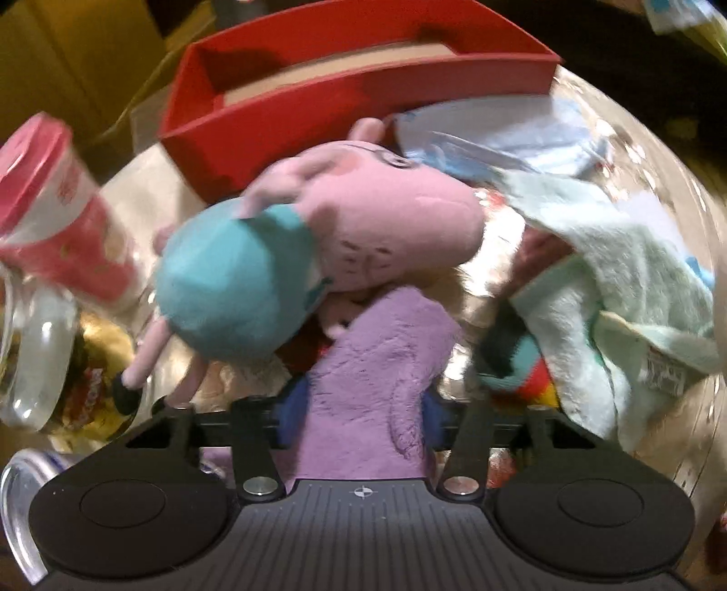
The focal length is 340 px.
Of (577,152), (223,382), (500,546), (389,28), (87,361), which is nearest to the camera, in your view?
(500,546)

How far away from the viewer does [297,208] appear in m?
0.130

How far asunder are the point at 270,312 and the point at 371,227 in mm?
52

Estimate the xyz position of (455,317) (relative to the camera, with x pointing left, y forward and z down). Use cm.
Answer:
(-5.0, 17.8, 0.5)

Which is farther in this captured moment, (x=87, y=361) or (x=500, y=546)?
(x=87, y=361)

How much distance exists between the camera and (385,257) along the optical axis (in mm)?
143

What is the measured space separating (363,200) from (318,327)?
75 millimetres

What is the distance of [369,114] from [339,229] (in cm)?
11.5

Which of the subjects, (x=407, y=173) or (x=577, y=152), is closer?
(x=407, y=173)

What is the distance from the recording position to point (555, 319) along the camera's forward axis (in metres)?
0.137

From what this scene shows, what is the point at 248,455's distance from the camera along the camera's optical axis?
0.070 metres

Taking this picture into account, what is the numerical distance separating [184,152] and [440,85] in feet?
0.560

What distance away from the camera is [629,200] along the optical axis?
0.587ft

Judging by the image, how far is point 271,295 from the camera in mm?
126

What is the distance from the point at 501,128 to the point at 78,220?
0.271 meters

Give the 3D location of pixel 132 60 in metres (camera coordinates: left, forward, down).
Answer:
(0.558, 0.510, -0.600)

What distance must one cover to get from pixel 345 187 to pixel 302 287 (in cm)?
4.4

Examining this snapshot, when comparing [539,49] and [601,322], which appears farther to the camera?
[539,49]

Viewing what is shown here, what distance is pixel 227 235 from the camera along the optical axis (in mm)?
119

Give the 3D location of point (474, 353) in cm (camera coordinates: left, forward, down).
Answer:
(-5.8, 17.0, 2.4)

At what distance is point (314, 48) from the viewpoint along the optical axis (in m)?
0.278

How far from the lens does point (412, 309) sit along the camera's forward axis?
0.141 m

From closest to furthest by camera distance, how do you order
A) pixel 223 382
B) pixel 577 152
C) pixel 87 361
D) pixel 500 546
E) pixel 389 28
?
pixel 500 546
pixel 87 361
pixel 223 382
pixel 577 152
pixel 389 28
